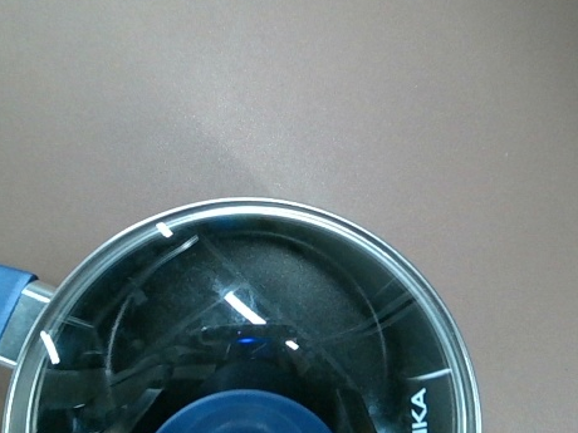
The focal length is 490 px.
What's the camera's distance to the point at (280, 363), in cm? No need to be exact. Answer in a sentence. The point at (280, 363) sits 15 cm from the camera.
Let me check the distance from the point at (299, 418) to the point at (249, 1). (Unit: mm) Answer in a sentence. A straight line from the point at (299, 418) to the point at (249, 1) would be 223 mm long.
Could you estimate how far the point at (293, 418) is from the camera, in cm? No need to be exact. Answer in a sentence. The estimated depth of the point at (293, 418) from the camera is 13 cm.
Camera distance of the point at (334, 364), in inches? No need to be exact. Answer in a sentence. Relative to the camera, the point at (334, 364) sits at a depth of 8 in.
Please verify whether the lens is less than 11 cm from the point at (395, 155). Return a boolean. False
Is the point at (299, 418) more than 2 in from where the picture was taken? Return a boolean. True
